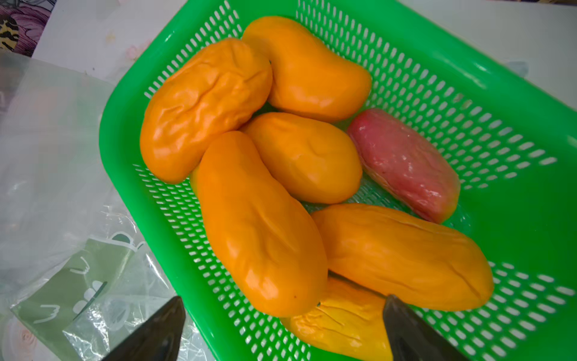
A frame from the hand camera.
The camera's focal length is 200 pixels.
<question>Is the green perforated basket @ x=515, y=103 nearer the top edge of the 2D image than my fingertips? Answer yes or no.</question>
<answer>yes</answer>
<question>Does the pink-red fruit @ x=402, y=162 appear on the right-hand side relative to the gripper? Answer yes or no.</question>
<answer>yes</answer>
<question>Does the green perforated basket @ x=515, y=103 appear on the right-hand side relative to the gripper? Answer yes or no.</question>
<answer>yes</answer>
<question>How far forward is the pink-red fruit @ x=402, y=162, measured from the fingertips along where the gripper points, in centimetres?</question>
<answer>around 11.2 centimetres</answer>
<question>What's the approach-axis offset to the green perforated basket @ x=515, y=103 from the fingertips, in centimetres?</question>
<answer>around 7.7 centimetres</answer>
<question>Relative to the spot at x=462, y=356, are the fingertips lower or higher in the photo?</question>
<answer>higher</answer>
